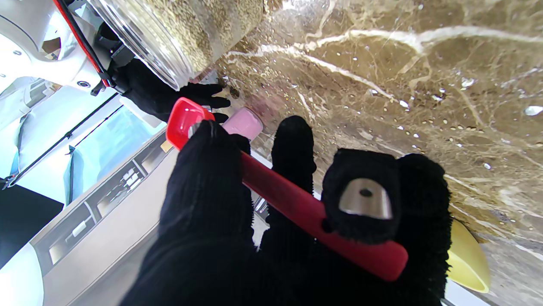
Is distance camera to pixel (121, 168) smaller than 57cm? no
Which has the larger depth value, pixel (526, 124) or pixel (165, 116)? pixel (165, 116)
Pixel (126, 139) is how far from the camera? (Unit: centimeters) 280.5cm
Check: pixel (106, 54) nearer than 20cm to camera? no
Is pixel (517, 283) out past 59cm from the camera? no
